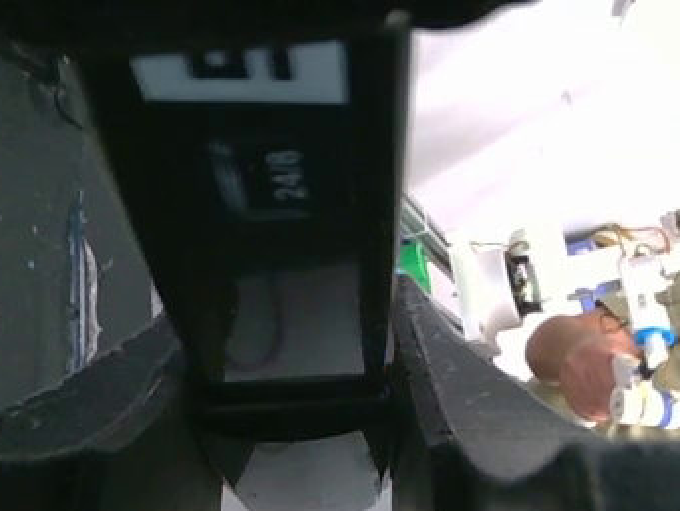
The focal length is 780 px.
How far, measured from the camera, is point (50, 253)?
321 mm

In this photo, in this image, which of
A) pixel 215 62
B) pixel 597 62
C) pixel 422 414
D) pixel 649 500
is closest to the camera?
pixel 649 500

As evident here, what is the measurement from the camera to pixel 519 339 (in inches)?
41.13

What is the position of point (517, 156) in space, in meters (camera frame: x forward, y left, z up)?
(1.639, -0.378, 0.213)

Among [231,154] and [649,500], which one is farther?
[231,154]

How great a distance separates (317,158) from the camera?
0.239 feet

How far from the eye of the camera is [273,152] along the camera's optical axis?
0.07m

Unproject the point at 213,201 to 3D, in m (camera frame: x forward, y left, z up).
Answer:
(0.077, 0.012, 0.005)

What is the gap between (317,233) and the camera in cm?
8.2

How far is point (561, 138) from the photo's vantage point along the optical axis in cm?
157.6

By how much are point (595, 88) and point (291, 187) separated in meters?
1.44

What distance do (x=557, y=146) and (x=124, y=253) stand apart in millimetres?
1385

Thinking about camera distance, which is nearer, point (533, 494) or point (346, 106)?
point (533, 494)

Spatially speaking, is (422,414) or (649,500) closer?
(649,500)

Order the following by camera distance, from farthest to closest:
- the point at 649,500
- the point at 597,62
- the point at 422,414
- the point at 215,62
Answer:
the point at 597,62, the point at 422,414, the point at 215,62, the point at 649,500

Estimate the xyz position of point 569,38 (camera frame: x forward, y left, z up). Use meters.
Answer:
(1.233, -0.373, 0.352)

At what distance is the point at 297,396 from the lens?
3.55 inches

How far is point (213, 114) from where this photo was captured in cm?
6.8

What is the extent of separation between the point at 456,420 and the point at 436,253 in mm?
921

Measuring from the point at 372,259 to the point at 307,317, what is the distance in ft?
0.04

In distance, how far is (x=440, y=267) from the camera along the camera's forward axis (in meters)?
1.02

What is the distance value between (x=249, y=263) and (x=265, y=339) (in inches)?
0.58

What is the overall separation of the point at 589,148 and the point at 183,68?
1.68 meters
